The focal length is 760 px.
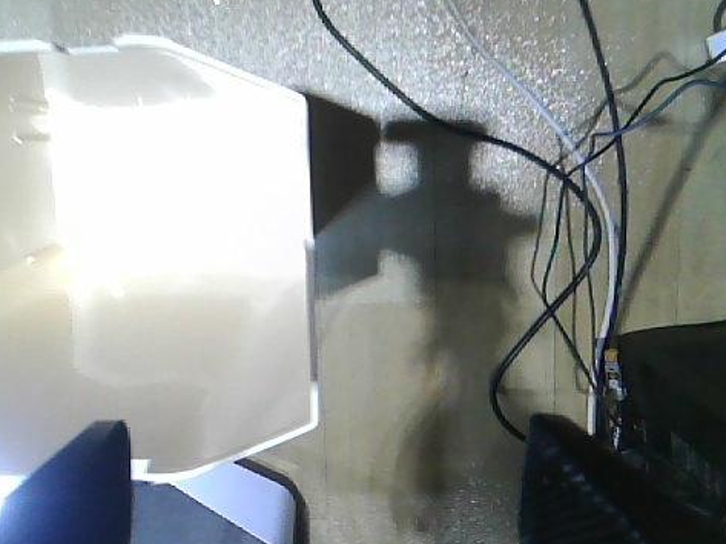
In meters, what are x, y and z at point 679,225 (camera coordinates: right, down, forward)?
(0.339, -0.050, 0.834)

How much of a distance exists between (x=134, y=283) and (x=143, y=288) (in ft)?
0.060

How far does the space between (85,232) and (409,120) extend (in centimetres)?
35.4

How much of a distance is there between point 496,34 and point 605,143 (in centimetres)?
16.2

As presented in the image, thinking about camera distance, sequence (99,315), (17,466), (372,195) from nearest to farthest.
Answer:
(17,466) → (99,315) → (372,195)

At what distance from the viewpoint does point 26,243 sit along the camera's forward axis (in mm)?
692

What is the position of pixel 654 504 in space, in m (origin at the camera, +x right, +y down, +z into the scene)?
(0.034, 0.027, 0.091)

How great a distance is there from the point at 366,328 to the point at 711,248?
0.382 metres

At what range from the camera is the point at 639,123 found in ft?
2.667

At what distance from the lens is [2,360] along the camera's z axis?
0.524 metres

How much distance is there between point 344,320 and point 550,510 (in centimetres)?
73.2

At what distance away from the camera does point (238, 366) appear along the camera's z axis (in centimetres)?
50.1

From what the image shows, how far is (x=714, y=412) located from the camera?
25.42 inches

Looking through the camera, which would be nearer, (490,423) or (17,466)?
(17,466)

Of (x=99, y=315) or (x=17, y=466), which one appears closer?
(x=17, y=466)

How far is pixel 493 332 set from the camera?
851mm

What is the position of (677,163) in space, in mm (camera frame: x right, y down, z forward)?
(332, -114, 822)

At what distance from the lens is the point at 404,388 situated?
0.859 meters

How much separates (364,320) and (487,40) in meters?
0.321

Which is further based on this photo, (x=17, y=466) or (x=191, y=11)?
(x=191, y=11)

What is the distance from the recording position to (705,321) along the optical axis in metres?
0.852

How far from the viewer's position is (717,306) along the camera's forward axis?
0.851 m

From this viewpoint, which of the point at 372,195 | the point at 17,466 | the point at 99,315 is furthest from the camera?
the point at 372,195
